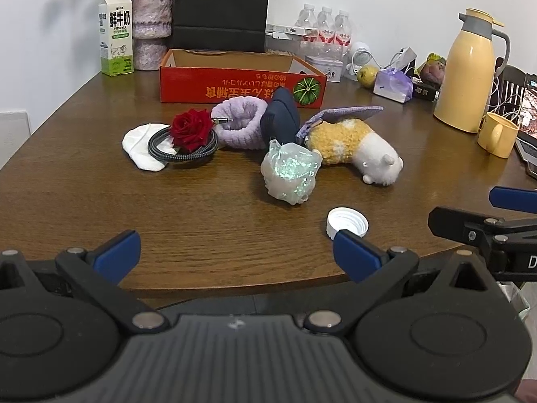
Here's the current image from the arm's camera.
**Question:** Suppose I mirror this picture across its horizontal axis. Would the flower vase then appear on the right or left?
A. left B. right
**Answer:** A. left

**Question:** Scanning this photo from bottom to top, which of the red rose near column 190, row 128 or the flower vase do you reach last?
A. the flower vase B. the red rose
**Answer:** A. the flower vase

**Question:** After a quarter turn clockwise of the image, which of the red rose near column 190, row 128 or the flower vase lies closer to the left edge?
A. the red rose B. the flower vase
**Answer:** A. the red rose

